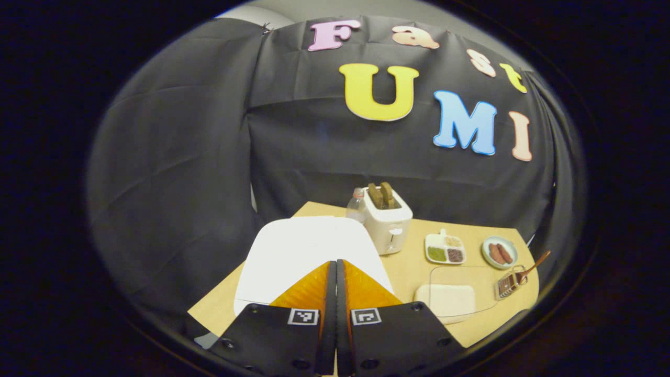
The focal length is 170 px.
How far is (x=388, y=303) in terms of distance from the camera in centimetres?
7.5

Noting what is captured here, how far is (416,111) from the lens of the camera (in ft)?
1.962

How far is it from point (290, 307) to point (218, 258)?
91.9 cm

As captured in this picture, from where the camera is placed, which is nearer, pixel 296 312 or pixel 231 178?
pixel 296 312

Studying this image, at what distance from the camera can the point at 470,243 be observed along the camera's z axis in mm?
483

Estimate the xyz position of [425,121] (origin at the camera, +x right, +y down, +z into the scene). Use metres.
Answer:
(0.398, -0.349, 0.607)

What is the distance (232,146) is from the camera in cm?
72.1

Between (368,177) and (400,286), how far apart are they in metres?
0.565

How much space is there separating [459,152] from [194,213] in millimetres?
1283

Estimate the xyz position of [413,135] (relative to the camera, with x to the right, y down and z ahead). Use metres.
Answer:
(0.346, -0.279, 0.652)

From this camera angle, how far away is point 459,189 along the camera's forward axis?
2.263 feet

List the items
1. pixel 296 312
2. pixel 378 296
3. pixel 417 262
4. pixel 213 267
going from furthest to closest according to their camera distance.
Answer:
1. pixel 213 267
2. pixel 417 262
3. pixel 378 296
4. pixel 296 312

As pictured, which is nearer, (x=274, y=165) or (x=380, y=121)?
(x=380, y=121)

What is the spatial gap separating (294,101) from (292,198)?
2.006 ft

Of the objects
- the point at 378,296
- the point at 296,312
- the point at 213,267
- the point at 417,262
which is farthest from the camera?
the point at 213,267

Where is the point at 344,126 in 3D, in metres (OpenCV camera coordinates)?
(0.041, -0.331, 0.710)

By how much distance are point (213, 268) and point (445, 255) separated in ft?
3.522

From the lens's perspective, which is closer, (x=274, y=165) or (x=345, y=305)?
(x=345, y=305)

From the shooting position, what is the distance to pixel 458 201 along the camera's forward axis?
0.715 meters

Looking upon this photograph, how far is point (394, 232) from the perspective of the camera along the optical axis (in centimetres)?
47.9

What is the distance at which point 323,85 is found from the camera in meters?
0.639

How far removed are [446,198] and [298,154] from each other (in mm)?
812

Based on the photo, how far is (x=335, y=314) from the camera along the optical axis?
0.067 m
